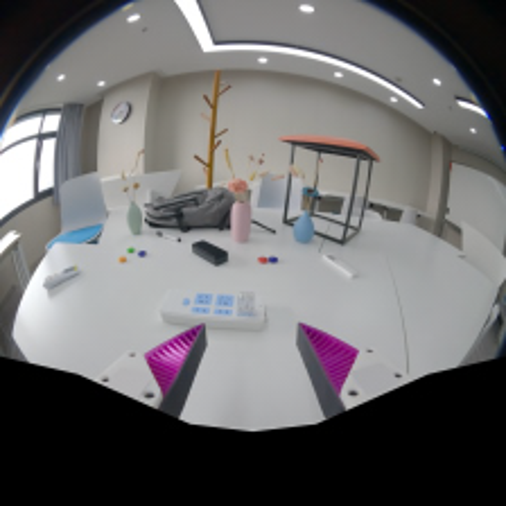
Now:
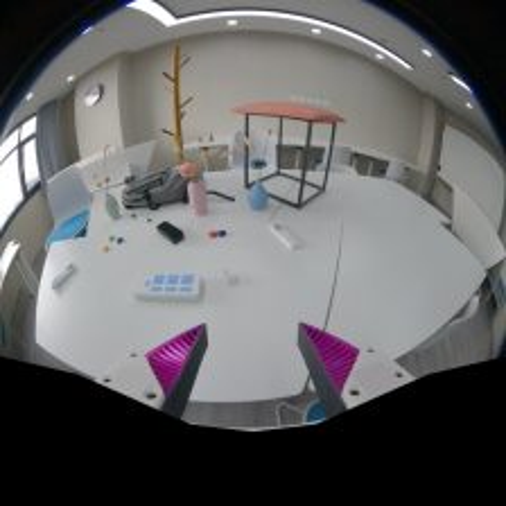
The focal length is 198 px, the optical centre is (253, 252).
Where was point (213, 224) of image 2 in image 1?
[259, 251]
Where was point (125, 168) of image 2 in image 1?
[145, 194]
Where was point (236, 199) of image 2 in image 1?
[277, 232]
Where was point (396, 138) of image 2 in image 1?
[407, 187]
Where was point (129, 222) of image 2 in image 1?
[154, 239]
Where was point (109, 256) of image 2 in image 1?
[127, 268]
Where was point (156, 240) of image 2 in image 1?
[192, 259]
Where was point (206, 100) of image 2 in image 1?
[231, 142]
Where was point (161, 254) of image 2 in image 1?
[199, 273]
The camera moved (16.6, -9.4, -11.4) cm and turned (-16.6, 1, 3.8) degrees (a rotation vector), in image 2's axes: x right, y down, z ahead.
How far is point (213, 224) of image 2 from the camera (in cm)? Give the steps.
In image 1: (259, 251)
Lens distortion: small
Corrected for the turn = (259, 251) rotated by (16.6, -1, -3.8) degrees = (254, 192)
Shift in x = 254 - 213 = 41 px
Pixels from centre = 254 - 253 = 1 px
Depth = (focal length * move right - pixels from centre * move ahead) / shift = (198 * 16.6 - 1 * (-11.4)) / 41 = (3286.8 - (-11.4)) / 41 = 3298.2 / 41 = 80.4 cm
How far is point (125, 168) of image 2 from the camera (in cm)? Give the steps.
In image 1: (145, 194)
Lens distortion: too large to triangulate
Depth by eye ≈ 148.9 cm
